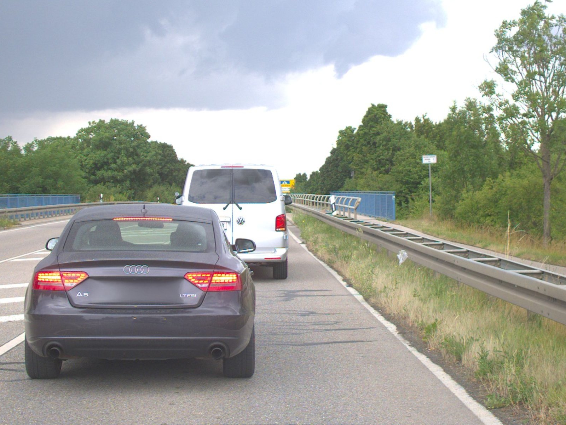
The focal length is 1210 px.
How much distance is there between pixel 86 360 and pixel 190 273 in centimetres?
98

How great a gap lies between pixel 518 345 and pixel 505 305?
11.7 feet

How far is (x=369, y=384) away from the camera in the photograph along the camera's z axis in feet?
31.6

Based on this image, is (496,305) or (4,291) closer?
(496,305)

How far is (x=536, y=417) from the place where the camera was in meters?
8.05

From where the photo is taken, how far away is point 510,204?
119 feet

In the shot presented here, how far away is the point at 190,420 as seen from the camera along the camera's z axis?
820 centimetres

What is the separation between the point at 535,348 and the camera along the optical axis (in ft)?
32.7

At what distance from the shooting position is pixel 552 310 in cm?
997

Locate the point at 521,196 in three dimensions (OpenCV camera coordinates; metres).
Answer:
(6.90, -0.46, 35.24)

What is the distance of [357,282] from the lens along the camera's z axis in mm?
20086

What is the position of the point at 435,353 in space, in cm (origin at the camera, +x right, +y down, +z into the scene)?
(144, 132, 1144)

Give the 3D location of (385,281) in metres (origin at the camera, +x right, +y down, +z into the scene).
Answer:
(1.49, 0.99, 17.57)

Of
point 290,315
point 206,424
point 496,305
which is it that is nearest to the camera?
point 206,424

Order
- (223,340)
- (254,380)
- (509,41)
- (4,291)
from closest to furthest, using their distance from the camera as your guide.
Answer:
(223,340), (254,380), (4,291), (509,41)

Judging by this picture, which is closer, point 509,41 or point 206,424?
point 206,424

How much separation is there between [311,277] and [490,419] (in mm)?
12899

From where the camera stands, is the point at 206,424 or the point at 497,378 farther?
the point at 497,378

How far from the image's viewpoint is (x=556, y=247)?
29.7 m

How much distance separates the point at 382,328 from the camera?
1365 centimetres

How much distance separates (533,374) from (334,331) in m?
4.74

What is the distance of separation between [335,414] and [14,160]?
7150 cm

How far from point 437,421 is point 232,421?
4.52 ft
